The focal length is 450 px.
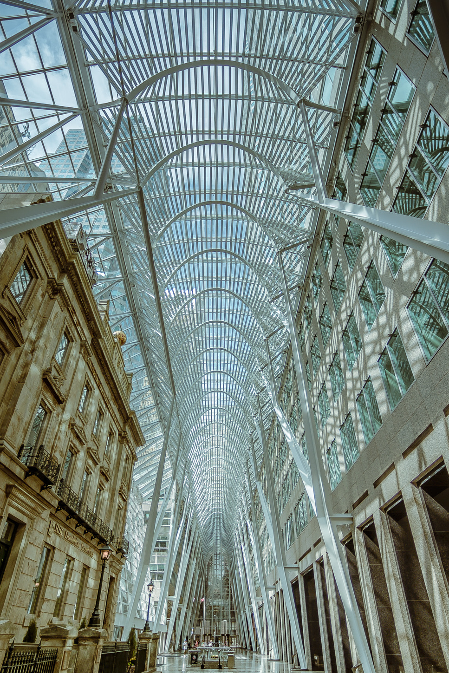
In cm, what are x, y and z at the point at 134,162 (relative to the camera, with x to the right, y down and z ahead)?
(-370, -700, 1926)

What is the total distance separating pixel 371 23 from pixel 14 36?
36.5ft

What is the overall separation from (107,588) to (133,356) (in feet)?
55.4

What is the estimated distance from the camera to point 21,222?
6.52m

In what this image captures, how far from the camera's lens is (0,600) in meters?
12.9

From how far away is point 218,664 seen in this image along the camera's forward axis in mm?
26804

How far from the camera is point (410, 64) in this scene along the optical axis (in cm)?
1210

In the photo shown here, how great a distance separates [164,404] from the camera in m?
42.5

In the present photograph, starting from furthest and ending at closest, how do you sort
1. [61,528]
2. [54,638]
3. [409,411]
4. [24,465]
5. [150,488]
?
[150,488] → [61,528] → [24,465] → [409,411] → [54,638]

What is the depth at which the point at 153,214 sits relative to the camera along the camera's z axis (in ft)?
85.3

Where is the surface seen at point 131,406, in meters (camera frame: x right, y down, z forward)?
(-8.49, 6.52, 40.62)

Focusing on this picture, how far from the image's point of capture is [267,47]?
1870cm

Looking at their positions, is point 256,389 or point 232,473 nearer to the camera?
point 256,389

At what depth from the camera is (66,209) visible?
310 inches

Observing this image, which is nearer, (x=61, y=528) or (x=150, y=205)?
(x=61, y=528)

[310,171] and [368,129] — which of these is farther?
[310,171]

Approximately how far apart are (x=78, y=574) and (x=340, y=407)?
47.5 feet

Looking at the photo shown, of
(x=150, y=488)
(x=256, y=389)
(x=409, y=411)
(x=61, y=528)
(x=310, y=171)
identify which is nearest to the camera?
(x=409, y=411)

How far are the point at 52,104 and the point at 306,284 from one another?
47.2 ft

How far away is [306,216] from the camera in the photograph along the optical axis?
2421 cm

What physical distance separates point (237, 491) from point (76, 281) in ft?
187

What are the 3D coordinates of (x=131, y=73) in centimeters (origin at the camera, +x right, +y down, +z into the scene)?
(-366, -1015, 1871)

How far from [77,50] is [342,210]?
13023 mm
